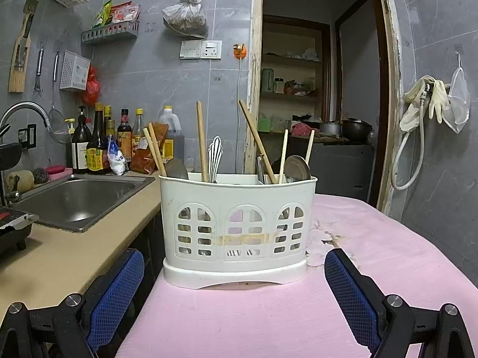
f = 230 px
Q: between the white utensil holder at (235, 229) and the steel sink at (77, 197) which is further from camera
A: the steel sink
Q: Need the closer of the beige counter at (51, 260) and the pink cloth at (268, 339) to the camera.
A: the pink cloth
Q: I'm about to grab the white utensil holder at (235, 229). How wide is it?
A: 17.2 centimetres
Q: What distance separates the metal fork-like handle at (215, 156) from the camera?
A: 30.0 centimetres
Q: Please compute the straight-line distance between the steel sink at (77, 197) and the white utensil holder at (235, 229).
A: 70.9 centimetres
